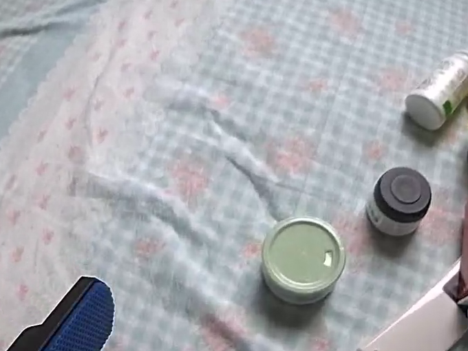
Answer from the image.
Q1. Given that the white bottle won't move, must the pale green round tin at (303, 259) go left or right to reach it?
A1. right

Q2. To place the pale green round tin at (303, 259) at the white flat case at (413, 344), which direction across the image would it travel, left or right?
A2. right

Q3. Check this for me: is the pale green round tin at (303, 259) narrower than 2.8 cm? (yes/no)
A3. no

